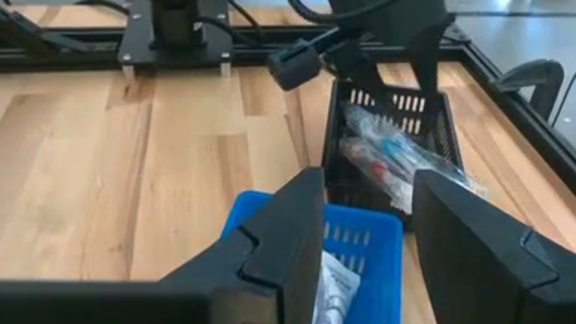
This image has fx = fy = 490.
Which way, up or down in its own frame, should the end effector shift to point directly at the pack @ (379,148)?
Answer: down
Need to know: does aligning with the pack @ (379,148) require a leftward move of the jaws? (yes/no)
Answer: no
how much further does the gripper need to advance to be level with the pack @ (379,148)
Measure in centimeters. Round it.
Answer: 26
